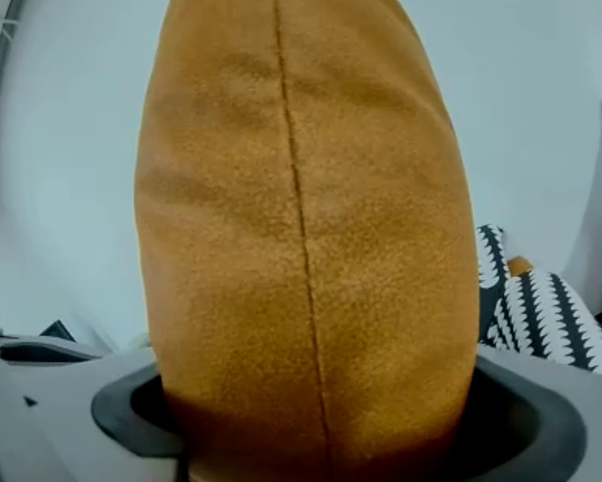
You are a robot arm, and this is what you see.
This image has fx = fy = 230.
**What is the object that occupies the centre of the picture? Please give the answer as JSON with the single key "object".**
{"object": "cushion"}

**Under 180 mm from the camera, the point at (525,199)?**
nope

**What's the z-distance of the point at (131,50) from the camera in mm?**
That's 495 mm.

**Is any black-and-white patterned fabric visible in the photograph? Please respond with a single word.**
Yes

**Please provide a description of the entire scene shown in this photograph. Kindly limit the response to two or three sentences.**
A large mustard-orange cushion with a seam running down its length stands upright between the dark-tipped jaws of a gripper and fills the centre of the view. Behind it is a plain, pale bluish surface. A black-and-white patterned fabric item is partly visible at the right, and part of a dark object appears at the lower left.

